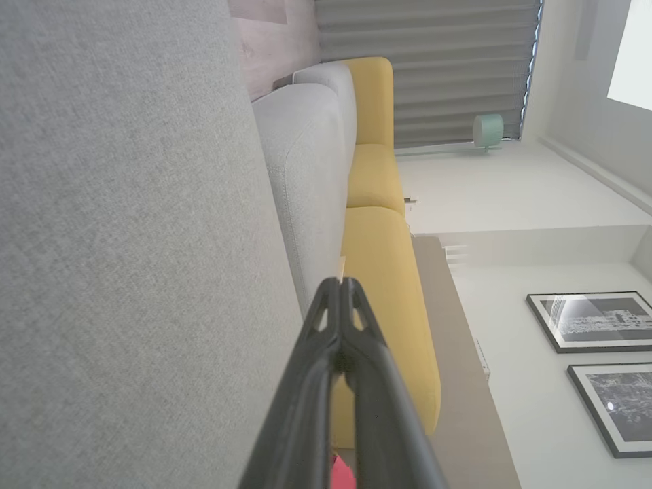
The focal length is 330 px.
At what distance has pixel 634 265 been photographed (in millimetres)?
1999

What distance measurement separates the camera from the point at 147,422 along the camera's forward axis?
0.173 m

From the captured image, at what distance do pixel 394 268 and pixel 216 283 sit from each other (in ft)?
3.626

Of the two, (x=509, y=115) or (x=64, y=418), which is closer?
(x=64, y=418)

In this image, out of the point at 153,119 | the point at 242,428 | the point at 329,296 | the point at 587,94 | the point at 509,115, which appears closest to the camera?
the point at 329,296

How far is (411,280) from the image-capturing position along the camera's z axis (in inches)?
49.62

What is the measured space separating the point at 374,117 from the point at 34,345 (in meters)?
2.924

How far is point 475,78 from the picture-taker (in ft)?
11.022

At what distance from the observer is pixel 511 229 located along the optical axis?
2.022 metres

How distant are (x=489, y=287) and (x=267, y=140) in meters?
1.774

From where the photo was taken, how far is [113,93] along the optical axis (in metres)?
0.163

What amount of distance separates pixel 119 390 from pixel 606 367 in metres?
1.885

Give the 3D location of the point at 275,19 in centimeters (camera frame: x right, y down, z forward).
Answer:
(-26.8, -119.7, 179.4)

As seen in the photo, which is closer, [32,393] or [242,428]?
[32,393]

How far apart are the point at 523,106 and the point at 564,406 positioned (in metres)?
3.226

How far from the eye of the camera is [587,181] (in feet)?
8.286

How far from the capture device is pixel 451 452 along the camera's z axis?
3.106ft

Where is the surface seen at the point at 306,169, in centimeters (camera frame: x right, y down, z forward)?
(-4.2, -16.4, 73.6)

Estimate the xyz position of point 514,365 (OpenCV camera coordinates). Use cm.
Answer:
(88.5, 56.6, 148.6)

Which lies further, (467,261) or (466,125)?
(466,125)

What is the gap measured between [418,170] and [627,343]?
2077 mm

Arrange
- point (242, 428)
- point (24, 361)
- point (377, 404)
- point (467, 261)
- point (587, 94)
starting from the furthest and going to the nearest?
1. point (587, 94)
2. point (467, 261)
3. point (242, 428)
4. point (24, 361)
5. point (377, 404)

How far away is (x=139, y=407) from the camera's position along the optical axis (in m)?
0.168
